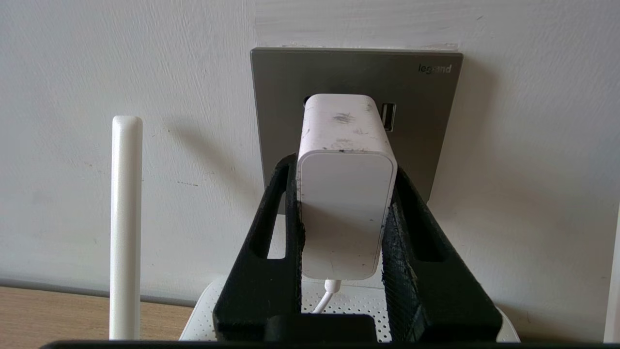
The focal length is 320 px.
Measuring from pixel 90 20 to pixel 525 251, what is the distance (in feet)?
0.78

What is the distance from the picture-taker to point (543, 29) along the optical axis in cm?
11.3

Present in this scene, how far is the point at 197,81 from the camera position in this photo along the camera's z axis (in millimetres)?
144

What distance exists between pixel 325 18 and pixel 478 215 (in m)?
0.12

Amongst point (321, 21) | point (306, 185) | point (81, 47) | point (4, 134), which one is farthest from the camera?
point (4, 134)

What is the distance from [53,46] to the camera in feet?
0.47

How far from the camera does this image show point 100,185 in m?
0.19

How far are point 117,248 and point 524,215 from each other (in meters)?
0.20

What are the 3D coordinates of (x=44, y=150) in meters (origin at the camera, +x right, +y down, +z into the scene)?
(-0.152, -0.016, 0.178)

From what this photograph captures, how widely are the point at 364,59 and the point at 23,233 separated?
0.847ft

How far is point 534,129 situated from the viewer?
0.434 feet

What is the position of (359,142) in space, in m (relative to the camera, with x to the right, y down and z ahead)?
(0.015, -0.011, 0.093)

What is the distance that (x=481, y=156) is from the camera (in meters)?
0.14

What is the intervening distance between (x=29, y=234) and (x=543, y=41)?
316mm

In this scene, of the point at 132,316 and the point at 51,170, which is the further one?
the point at 51,170

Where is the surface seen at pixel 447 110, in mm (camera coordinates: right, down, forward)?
(56, -28, 127)

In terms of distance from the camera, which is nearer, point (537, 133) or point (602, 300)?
point (537, 133)

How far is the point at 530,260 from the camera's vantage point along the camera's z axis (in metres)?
0.17

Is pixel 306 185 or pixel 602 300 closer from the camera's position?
pixel 306 185

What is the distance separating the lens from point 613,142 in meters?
0.13

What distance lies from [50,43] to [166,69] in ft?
0.18

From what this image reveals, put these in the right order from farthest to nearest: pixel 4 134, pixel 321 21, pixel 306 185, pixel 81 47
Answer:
pixel 4 134 → pixel 81 47 → pixel 321 21 → pixel 306 185

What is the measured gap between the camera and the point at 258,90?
13.1 cm
